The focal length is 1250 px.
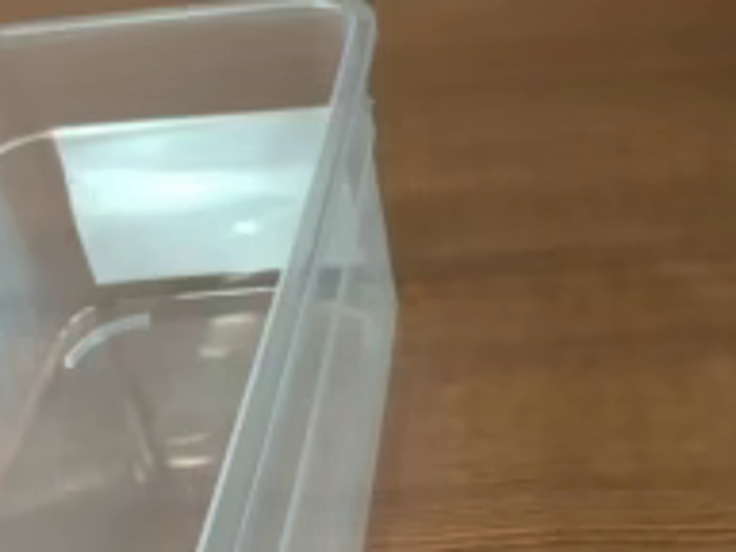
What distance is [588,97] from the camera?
0.492 metres

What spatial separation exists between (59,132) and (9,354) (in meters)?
0.075

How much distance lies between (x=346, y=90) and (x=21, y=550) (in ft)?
0.487

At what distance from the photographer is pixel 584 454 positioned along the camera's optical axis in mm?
331

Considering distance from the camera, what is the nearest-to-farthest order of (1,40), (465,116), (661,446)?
1. (661,446)
2. (1,40)
3. (465,116)

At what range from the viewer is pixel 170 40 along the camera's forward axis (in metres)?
0.372

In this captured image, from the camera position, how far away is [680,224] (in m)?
0.408

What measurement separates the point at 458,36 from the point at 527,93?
68 millimetres

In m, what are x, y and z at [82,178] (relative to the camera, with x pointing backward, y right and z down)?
(-0.401, -0.086, -0.030)

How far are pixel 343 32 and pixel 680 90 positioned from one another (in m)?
0.177

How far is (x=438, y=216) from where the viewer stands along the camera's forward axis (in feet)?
1.441

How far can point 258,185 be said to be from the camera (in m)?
0.396

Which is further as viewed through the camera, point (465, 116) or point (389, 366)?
point (465, 116)

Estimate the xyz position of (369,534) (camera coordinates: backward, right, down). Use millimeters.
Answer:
(-323, 2, 67)

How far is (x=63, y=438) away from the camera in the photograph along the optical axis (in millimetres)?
376

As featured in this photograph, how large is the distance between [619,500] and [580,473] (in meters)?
0.014

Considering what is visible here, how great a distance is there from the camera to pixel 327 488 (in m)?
0.302

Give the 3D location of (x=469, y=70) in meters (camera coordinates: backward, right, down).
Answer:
(-0.527, 0.045, -0.086)

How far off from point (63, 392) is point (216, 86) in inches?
4.10

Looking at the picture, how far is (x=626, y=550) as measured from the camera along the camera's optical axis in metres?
0.300

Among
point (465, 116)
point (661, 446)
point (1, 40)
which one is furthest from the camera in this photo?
point (465, 116)

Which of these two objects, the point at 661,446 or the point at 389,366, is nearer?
the point at 661,446
